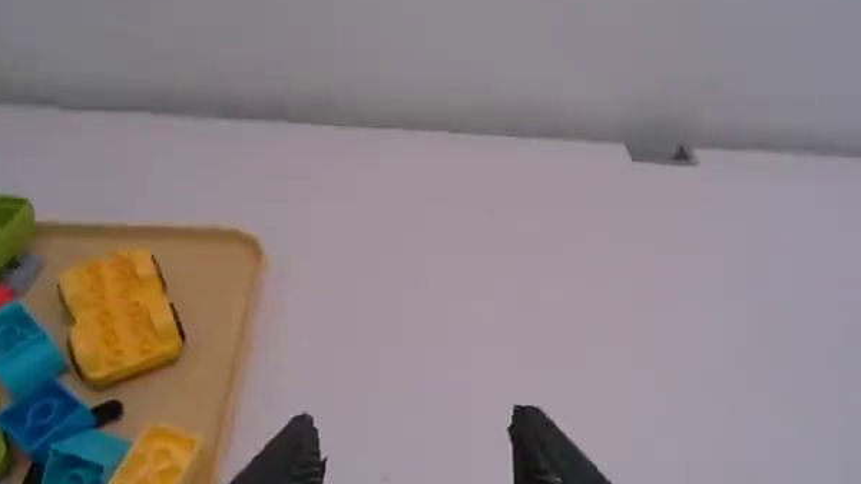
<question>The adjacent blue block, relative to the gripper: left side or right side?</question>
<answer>Left.</answer>
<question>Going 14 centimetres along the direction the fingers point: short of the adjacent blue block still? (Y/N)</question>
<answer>Y.</answer>
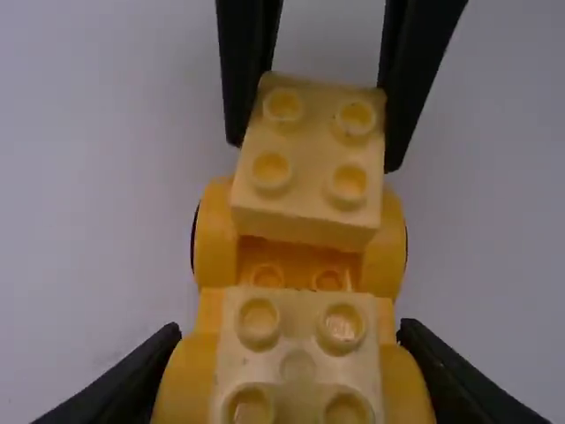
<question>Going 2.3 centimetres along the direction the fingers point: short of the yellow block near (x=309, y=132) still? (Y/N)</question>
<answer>N.</answer>
